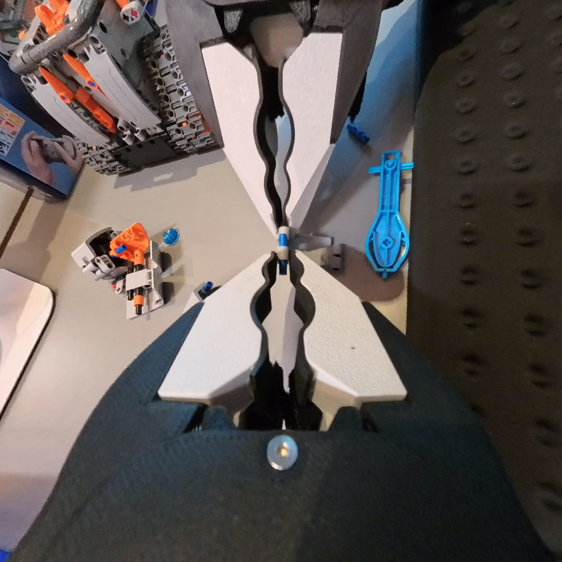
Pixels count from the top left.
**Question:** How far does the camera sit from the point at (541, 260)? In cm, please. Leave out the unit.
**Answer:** 11.7

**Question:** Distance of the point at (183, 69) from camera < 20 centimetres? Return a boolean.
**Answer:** True

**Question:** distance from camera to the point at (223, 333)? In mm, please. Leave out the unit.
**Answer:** 81

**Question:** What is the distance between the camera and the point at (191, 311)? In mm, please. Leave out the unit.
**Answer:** 91

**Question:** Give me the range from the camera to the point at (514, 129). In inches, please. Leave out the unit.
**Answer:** 5.4

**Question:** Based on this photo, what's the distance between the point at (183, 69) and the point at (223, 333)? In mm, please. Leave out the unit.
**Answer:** 126

